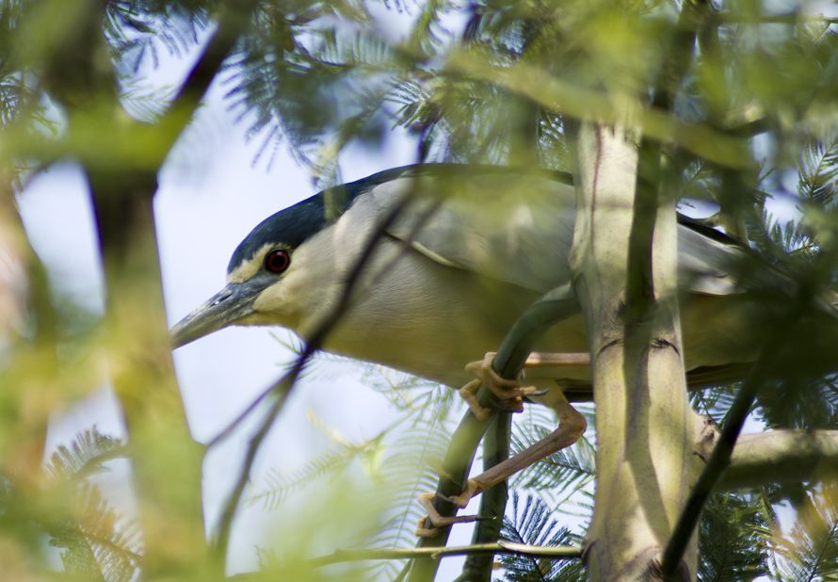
Please estimate how far the tree branch located at <474, 426> lies from the bird located at <459, 277>.
(A) 8.3 inches
(B) 3.4 inches
(C) 5.3 inches
(D) 2.2 inches
Answer: (A)
Report the depth value at point <475, 184>.
(A) 27.8 inches
(B) 13.2 inches
(C) 3.0 inches
(D) 6.3 inches
Answer: (A)
Based on this photo, what's the distance between point <662, 387> and point <789, 133>?
(A) 20.1 inches
(B) 9.5 inches
Answer: (B)
Which is at less depth: the bird or the tree branch located at <474, 426>?
(A) the tree branch
(B) the bird
Answer: (A)
What is the distance between the camera and point <620, 473>?
(A) 15.5 inches
(B) 33.1 inches
Answer: (B)
Would you say point <662, 387> lies more than 20 inches from where the camera is?
(A) Yes
(B) No
Answer: (A)
